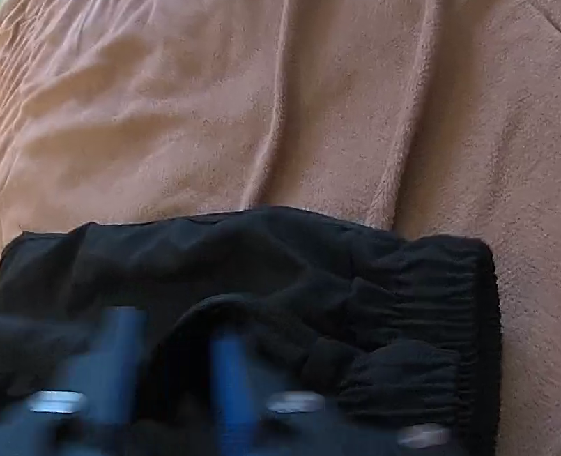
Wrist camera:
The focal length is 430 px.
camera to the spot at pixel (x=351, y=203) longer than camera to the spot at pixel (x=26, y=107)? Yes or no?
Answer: No
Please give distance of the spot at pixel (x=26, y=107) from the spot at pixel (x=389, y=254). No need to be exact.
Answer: 41cm
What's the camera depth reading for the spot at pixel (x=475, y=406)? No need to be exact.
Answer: 12cm
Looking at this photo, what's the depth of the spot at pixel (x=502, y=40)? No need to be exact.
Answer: 15cm
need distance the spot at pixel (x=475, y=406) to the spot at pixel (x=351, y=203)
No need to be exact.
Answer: 9cm
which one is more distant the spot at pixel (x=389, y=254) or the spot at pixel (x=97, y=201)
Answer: The spot at pixel (x=97, y=201)
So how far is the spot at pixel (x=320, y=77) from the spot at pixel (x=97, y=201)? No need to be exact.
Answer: 16cm
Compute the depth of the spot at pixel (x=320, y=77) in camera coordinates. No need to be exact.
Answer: 20cm
